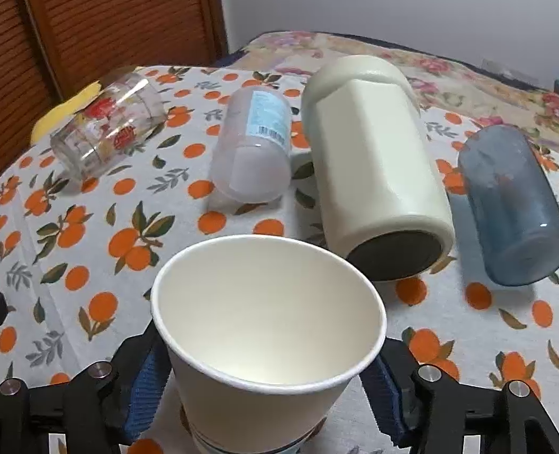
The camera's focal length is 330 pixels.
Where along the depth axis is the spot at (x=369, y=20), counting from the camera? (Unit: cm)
170.9

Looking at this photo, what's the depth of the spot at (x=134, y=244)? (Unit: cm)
21.7

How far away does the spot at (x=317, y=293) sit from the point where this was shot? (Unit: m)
0.106

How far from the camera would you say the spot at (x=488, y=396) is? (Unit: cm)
6.6

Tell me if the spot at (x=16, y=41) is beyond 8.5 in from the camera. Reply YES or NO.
YES

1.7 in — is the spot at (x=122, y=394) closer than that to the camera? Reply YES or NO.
NO

